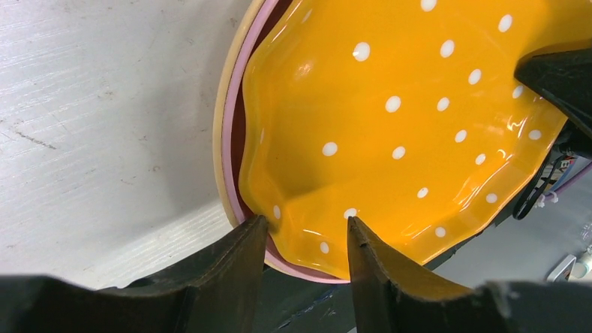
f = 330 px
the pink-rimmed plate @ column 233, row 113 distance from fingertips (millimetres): 58
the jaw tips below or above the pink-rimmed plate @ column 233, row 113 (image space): below
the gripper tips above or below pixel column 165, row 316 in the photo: above
